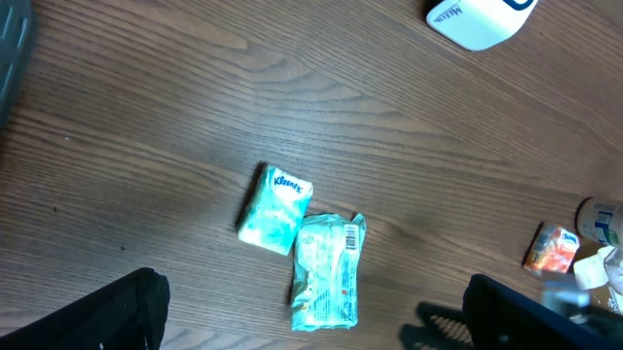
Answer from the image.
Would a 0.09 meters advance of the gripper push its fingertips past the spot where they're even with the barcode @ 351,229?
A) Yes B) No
B
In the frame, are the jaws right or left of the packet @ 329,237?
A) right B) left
B
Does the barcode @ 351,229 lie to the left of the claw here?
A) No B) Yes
A
